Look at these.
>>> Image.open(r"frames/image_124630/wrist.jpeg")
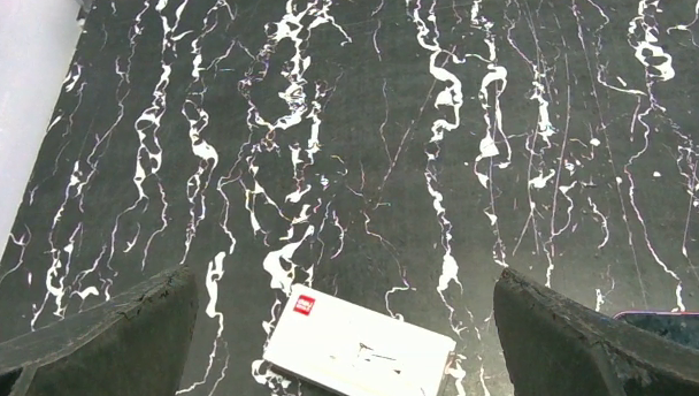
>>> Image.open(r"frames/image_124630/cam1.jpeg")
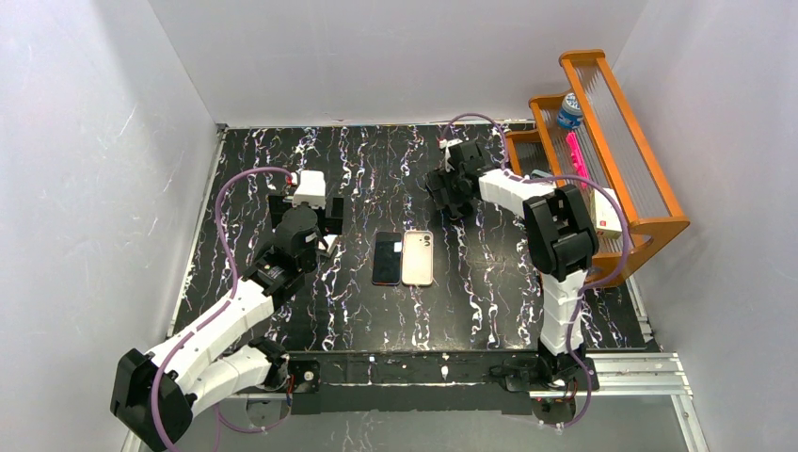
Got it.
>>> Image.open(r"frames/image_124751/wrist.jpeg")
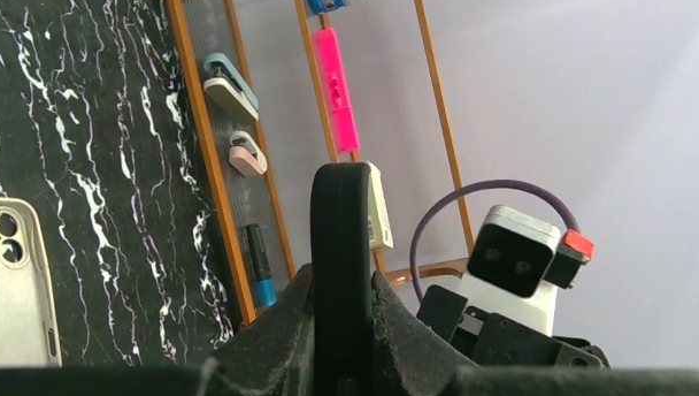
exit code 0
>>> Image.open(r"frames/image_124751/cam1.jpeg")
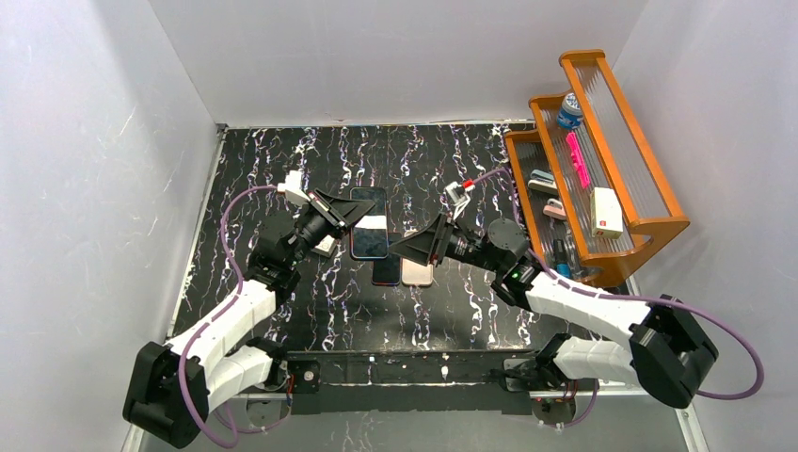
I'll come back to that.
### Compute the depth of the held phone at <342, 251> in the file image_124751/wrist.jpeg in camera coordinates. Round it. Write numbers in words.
ten centimetres

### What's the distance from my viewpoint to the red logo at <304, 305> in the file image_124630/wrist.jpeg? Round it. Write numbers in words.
thirty-two centimetres

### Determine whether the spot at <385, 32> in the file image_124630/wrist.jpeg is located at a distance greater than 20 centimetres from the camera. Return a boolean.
true

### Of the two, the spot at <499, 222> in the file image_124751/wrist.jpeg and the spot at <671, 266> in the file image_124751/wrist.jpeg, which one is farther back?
the spot at <671, 266> in the file image_124751/wrist.jpeg

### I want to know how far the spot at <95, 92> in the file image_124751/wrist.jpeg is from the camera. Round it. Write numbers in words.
forty-five centimetres

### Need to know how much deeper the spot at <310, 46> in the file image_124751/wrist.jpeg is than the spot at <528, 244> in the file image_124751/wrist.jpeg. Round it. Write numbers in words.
thirty-one centimetres

